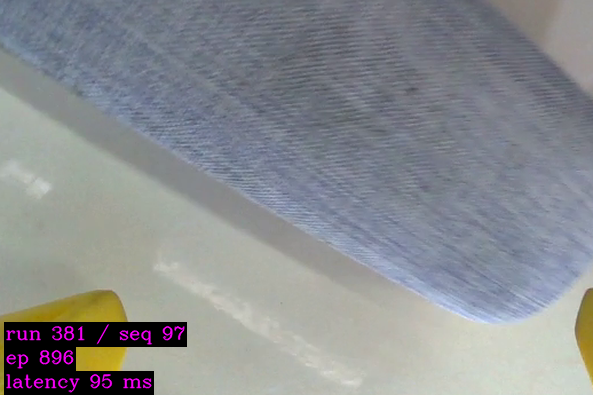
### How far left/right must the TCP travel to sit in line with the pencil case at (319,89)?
left by 6 mm

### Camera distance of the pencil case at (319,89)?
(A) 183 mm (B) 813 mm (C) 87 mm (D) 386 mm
(C) 87 mm

